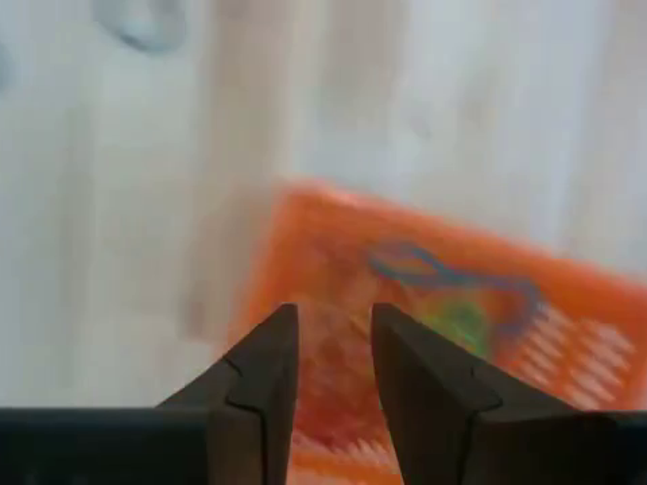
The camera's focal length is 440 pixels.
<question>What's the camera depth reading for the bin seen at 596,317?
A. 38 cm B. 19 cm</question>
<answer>B.</answer>
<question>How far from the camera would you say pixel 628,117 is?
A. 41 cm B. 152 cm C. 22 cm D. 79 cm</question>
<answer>C.</answer>
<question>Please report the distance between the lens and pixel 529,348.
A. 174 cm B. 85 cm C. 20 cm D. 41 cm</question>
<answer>C.</answer>
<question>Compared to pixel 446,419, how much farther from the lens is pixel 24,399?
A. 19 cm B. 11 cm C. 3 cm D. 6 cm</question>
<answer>B.</answer>
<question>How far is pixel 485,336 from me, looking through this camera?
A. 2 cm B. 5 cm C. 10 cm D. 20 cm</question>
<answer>D.</answer>
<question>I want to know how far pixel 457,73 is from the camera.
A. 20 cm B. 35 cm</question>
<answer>A.</answer>
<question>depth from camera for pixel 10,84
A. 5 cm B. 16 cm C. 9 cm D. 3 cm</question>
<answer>B.</answer>
